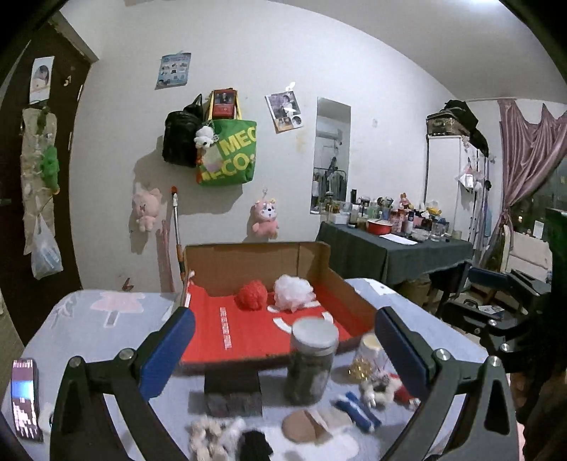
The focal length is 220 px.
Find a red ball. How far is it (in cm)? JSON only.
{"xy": [252, 295], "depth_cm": 46.6}
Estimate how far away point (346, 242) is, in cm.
127.3
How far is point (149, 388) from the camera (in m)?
0.057
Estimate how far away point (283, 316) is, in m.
0.467
